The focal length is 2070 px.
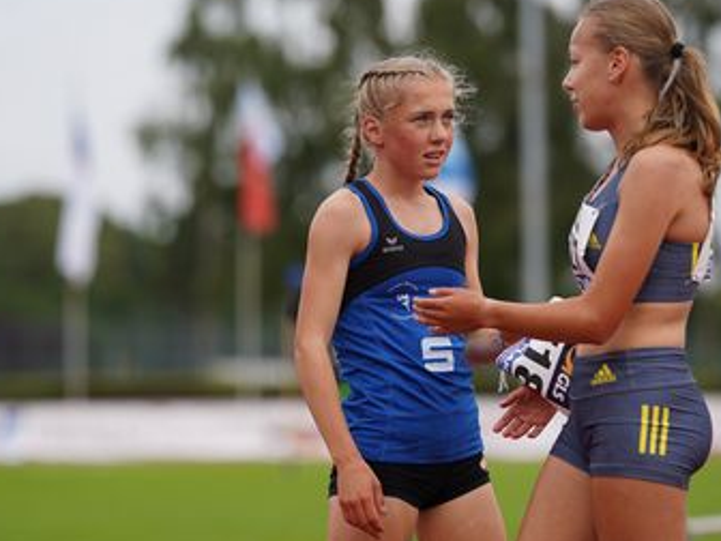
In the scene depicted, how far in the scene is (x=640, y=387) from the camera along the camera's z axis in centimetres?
500

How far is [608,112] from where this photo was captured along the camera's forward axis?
5.23 metres

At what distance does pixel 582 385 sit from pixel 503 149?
48586mm

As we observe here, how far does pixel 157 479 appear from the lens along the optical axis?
2849 cm

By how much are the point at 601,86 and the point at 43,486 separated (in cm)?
2270

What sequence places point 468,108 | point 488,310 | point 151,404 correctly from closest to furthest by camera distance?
point 488,310
point 468,108
point 151,404

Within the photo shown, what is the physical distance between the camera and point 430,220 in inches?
217

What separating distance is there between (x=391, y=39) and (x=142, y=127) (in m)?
13.6

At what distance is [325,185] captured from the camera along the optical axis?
182 feet

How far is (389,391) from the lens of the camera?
5.34 meters

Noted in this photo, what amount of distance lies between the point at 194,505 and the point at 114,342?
28.5 meters

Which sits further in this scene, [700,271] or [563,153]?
[563,153]

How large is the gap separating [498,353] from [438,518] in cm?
62

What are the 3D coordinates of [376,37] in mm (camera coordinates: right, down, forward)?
(409, -5918, 52562)

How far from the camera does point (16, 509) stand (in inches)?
885

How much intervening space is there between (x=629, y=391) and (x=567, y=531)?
1.25ft

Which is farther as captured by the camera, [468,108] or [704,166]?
[468,108]

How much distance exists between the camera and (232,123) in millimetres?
59570

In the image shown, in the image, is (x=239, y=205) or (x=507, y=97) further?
(x=239, y=205)

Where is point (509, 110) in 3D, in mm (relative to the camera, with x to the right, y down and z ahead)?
(3793, -4066, 52578)

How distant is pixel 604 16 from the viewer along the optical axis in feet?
17.1

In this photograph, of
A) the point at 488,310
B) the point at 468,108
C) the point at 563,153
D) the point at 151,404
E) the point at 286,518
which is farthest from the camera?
the point at 563,153

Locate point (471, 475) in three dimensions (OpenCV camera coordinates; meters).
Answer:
(0.29, 0.54, 5.46)
